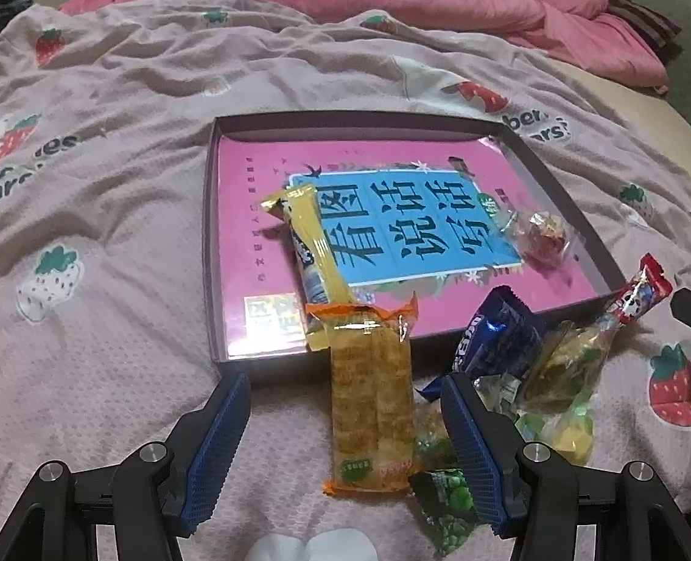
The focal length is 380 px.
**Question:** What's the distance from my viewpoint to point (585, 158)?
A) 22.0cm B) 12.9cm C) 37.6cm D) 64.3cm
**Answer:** C

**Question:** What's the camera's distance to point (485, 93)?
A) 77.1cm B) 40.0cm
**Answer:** B

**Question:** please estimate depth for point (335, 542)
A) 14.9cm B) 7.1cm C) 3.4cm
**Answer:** A

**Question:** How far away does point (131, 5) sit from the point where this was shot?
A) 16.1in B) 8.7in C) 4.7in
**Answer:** A

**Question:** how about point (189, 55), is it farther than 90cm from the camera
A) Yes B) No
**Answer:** B

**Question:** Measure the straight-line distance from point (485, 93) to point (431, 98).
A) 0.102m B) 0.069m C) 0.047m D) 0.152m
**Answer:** B

